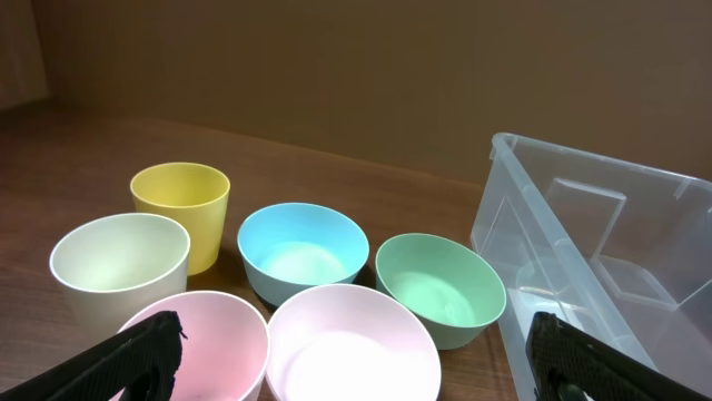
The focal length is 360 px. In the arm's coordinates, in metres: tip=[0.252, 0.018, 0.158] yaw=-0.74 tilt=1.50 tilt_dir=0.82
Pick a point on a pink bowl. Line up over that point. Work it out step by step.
Pink bowl: pixel (354, 354)
Spot straight below the gripper: below the image
Gap right in the image ≈ 0.031 m
Gap up in the image ≈ 0.117 m
Image right, in the arm's axes = (cos(yaw), sin(yaw)) = (cos(-0.74), sin(-0.74)) = (0.738, -0.674)
Image up, in the arm's axes = (-sin(yaw), cos(yaw)) = (0.674, 0.738)
Move = gap right * image right + gap up * image up = 0.031 * (0.738, -0.674) + 0.117 * (0.674, 0.738) = (0.102, 0.065) m
New position = tip + move = (0.252, 0.018) + (0.102, 0.065) = (0.354, 0.083) m
Distance to move = sqrt(0.102^2 + 0.065^2) = 0.121 m
Lined up before the move (within 0.02 m)? 0.121 >= 0.02, so no
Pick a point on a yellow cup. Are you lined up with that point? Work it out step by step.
Yellow cup: pixel (179, 189)
Spot straight below the gripper: below the image
Gap right in the image ≈ -0.146 m
Gap up in the image ≈ 0.228 m
Image right, in the arm's axes = (cos(yaw), sin(yaw)) = (cos(-0.74), sin(-0.74)) = (0.738, -0.674)
Image up, in the arm's axes = (-sin(yaw), cos(yaw)) = (0.674, 0.738)
Move = gap right * image right + gap up * image up = -0.146 * (0.738, -0.674) + 0.228 * (0.674, 0.738) = (0.046, 0.267) m
New position = tip + move = (0.252, 0.018) + (0.046, 0.267) = (0.298, 0.285) m
Distance to move = sqrt(0.046^2 + 0.267^2) = 0.271 m
Lined up (within 0.02 m)? 0.271 >= 0.02, so no
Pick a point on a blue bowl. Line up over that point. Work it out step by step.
Blue bowl: pixel (303, 244)
Spot straight below the gripper: below the image
Gap right in the image ≈ -0.026 m
Gap up in the image ≈ 0.247 m
Image right, in the arm's axes = (cos(yaw), sin(yaw)) = (cos(-0.74), sin(-0.74)) = (0.738, -0.674)
Image up, in the arm's axes = (-sin(yaw), cos(yaw)) = (0.674, 0.738)
Move = gap right * image right + gap up * image up = -0.026 * (0.738, -0.674) + 0.247 * (0.674, 0.738) = (0.147, 0.200) m
New position = tip + move = (0.252, 0.018) + (0.147, 0.200) = (0.399, 0.218) m
Distance to move = sqrt(0.147^2 + 0.200^2) = 0.248 m
Lined up before the move (within 0.02 m)? 0.248 >= 0.02, so no
